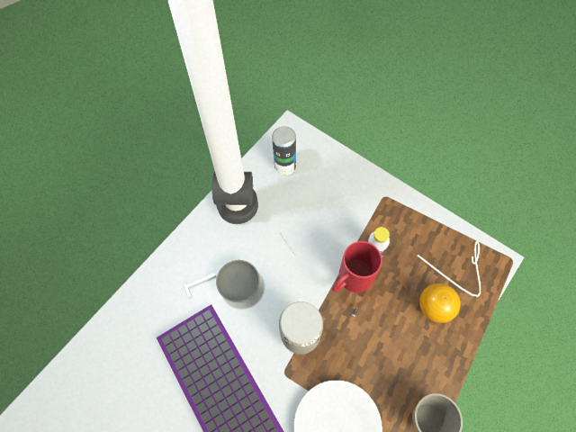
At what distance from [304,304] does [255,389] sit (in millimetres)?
205

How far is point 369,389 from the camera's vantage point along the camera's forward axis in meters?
0.908

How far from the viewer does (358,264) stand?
101.1 centimetres

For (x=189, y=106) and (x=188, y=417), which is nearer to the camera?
(x=188, y=417)

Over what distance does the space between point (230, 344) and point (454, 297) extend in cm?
46.1

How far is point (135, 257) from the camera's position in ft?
5.836

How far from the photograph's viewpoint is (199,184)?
1.906m

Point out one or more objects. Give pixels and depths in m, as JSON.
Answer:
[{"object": "cup", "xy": [437, 415], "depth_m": 0.882}, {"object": "can", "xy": [284, 150], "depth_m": 1.007}, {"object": "jar", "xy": [301, 327], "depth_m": 0.835}, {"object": "bowl", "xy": [238, 281], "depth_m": 1.000}]

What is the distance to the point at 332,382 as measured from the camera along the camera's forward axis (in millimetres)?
896

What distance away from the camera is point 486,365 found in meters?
1.592

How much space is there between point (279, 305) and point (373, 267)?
0.218 m

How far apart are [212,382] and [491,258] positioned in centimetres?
65.3

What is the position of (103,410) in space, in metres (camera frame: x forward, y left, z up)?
(0.901, 0.364, -0.383)

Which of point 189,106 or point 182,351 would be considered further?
point 189,106

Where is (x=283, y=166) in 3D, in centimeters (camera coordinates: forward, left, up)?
(106.7, 1.2, 11.6)

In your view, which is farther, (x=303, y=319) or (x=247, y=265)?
(x=247, y=265)

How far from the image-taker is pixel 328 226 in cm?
105.4

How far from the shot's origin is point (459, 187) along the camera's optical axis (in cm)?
187.9
